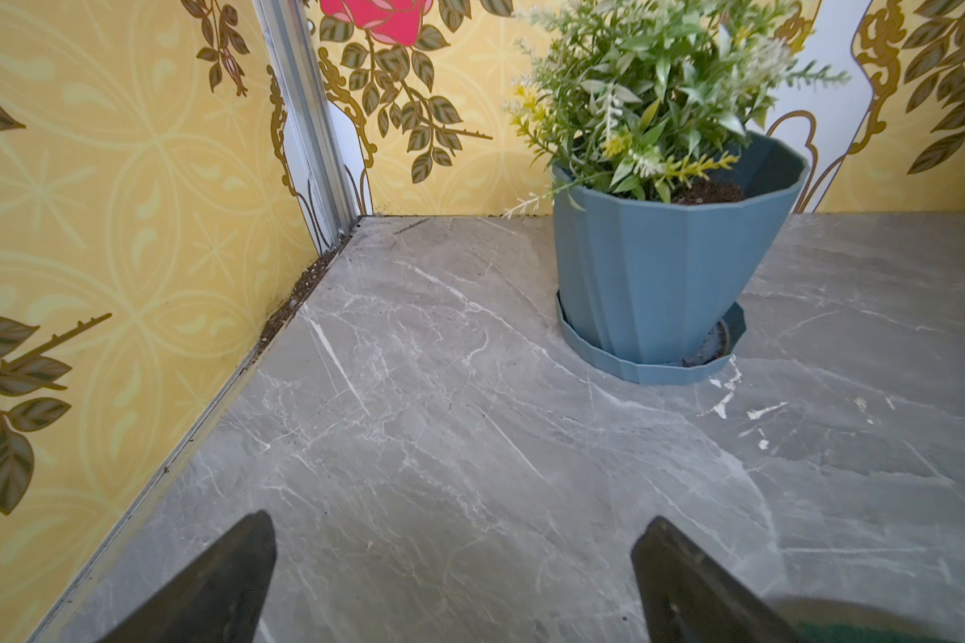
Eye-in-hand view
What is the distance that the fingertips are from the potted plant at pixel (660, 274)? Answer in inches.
7.1 in.
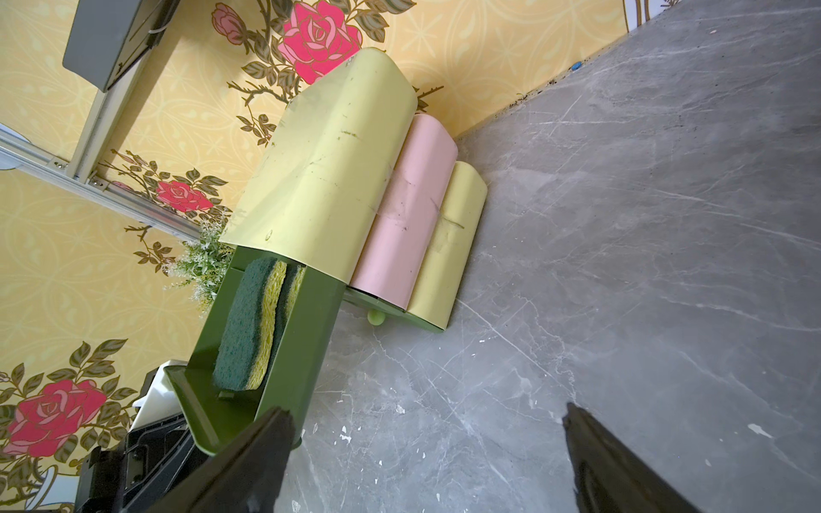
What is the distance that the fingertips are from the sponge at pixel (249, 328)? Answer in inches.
10.4 in.
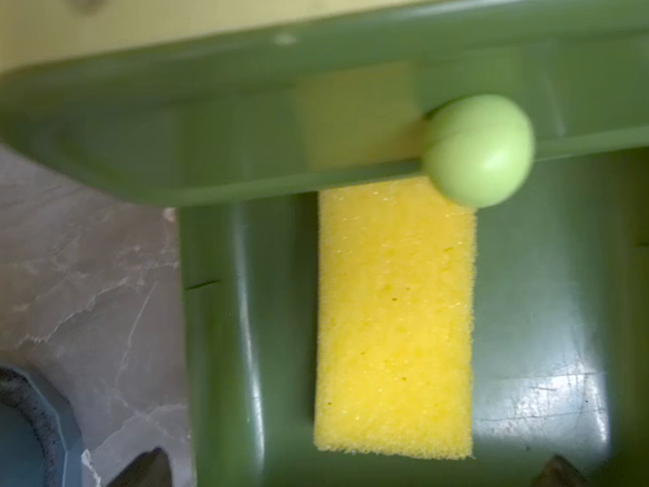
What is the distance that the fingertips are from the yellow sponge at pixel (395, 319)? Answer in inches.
3.8 in.
